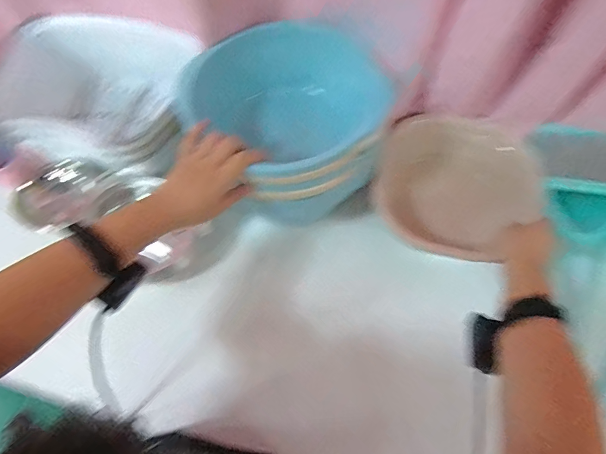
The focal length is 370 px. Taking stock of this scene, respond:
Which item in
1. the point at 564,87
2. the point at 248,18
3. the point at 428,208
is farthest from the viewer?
the point at 428,208

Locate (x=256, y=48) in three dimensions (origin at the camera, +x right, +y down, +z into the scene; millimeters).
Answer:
(-74, -280, 586)

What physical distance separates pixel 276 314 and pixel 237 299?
0.07 m

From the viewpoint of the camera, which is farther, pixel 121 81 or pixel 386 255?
pixel 121 81

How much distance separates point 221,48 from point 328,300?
433mm

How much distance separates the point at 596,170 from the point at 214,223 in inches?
24.49

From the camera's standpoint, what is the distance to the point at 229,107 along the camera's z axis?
62.0 cm

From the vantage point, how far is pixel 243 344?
0.59 m

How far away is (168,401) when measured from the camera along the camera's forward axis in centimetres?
54.5

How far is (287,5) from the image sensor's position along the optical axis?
0.57 m

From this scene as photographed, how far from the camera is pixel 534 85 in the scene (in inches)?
20.65

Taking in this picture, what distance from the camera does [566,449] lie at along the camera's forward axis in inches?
11.99

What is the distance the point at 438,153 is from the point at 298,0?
32.9 cm

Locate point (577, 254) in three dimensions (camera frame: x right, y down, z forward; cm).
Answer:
(41.9, 4.3, 56.6)

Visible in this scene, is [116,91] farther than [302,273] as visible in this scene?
Yes

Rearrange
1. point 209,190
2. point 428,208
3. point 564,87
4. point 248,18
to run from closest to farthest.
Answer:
point 209,190 < point 564,87 < point 248,18 < point 428,208

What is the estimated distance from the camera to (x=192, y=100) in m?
0.60

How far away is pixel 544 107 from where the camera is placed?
21.89 inches

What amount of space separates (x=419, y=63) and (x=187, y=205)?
1.246 feet

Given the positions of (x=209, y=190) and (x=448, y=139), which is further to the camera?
(x=448, y=139)

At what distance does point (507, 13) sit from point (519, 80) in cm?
11.3

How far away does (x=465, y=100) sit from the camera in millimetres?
581

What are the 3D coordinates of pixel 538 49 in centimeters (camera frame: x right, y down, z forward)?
(29.4, -22.3, 46.9)
